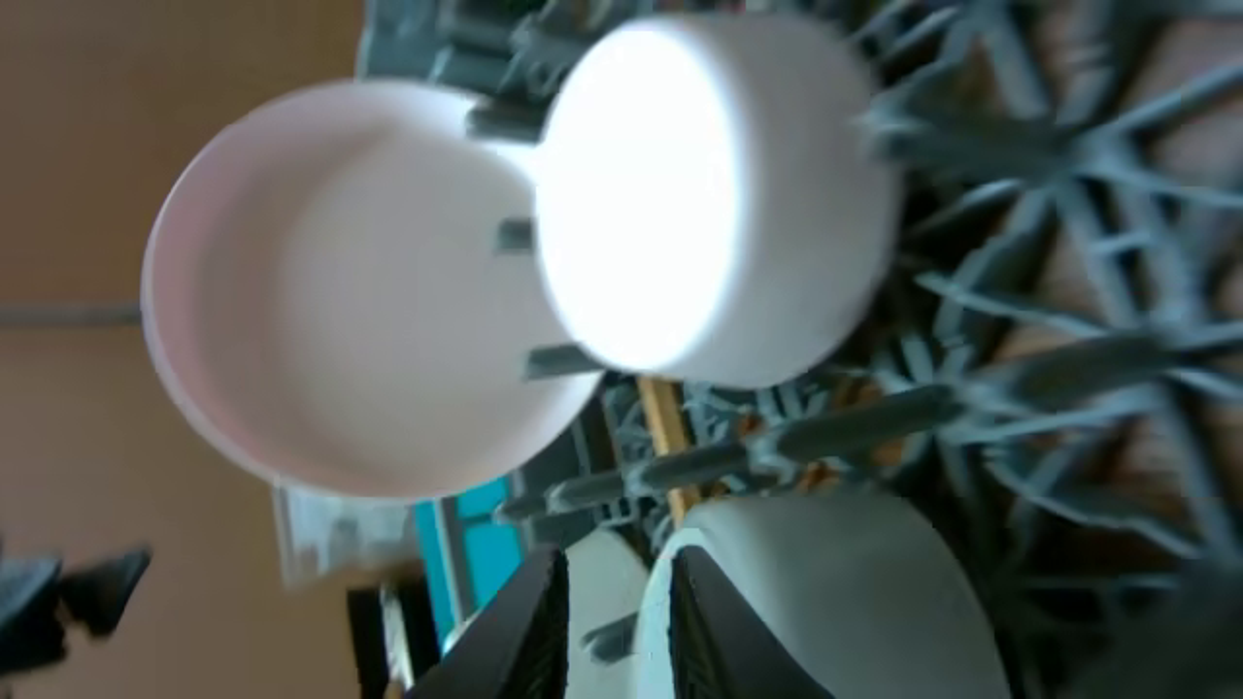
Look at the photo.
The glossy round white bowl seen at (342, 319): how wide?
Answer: ~135 mm.
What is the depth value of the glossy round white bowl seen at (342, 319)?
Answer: ~258 mm.
